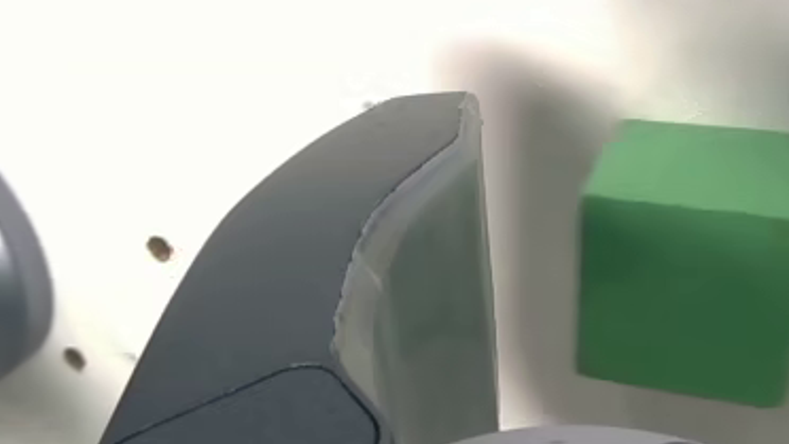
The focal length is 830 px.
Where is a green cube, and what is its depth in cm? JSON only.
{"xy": [694, 213], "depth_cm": 14.3}
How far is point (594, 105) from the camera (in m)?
0.182
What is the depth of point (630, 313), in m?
0.154
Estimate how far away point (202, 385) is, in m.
0.075
